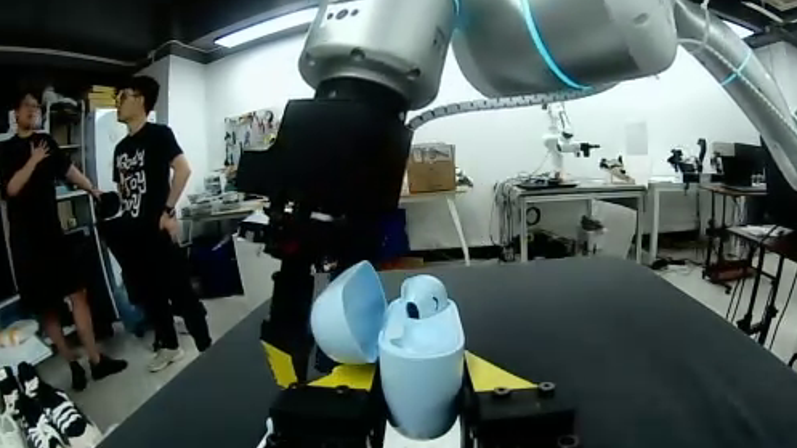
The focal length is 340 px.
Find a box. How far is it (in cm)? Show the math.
Location: (430, 161)
Opposite edges: (429, 143), (432, 191)
Size in the image = √((432 − 429)² + (191 − 143)²) = 48 px
True size ≈ 34.8 cm
Distance = focal length × true size ÷ size in the image = 340 × 34.8 ÷ 48 = 246.5 cm
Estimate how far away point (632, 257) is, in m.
2.394
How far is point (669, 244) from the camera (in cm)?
291.1
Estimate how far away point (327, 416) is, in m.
0.067
